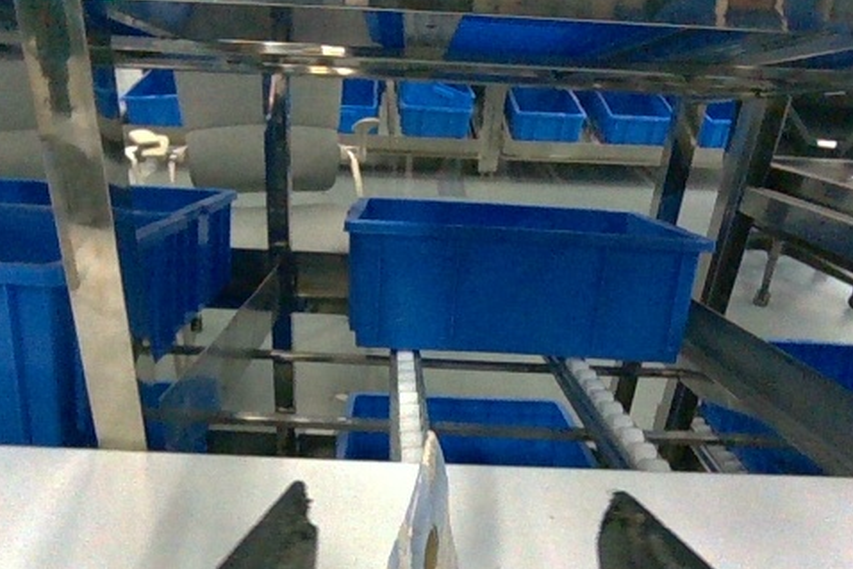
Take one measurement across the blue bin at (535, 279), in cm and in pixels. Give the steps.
True size ≈ 44.3 cm
Edge pixels: (349, 271), (690, 287)
Size in pixels = √((690 - 349)² + (287 - 271)²) = 341 px
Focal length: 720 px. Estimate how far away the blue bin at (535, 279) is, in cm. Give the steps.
Depth = focal length × true size / size in pixels = 720 × 44.3 / 341 = 93.5 cm
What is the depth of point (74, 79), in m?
0.409
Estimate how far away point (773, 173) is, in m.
1.069
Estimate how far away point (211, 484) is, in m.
0.506
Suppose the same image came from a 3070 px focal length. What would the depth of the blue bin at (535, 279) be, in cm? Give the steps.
Depth = focal length × true size / size in pixels = 3070 × 44.3 / 341 = 398.8 cm
